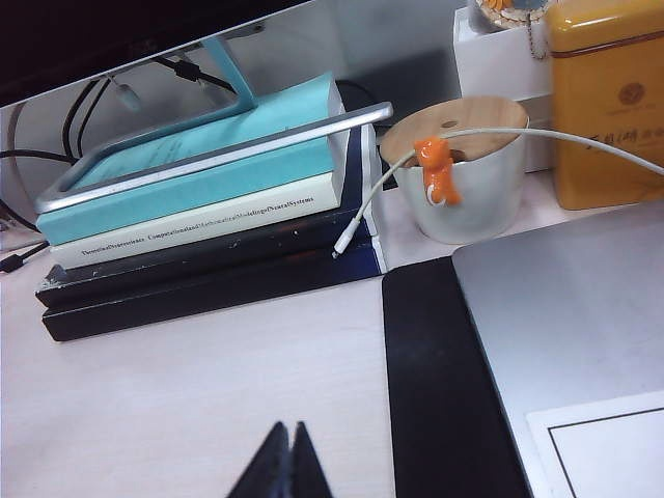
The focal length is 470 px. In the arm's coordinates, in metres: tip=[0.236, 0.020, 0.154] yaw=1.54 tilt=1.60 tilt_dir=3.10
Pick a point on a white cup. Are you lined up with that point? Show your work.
White cup: pixel (467, 176)
Spot straight below the gripper: below the image
Offset right in the image: about 0.076 m
Offset up in the image: about 0.235 m
Image right, in the arm's axes = (cos(yaw), sin(yaw)) = (cos(1.54), sin(1.54)) = (0.031, 1.000)
Image up, in the arm's axes = (-sin(yaw), cos(yaw)) = (-1.000, 0.031)
Move = offset right * image right + offset up * image up = 0.076 * (0.031, 1.000) + 0.235 * (-1.000, 0.031) = (-0.233, 0.083) m
Target = tip + move = (0.236, 0.020) + (-0.233, 0.083) = (0.003, 0.103) m
Length of the move = sqrt((-0.233)^2 + 0.083^2) = 0.247 m
Lined up (within 0.02 m)? 0.247 >= 0.02, so no
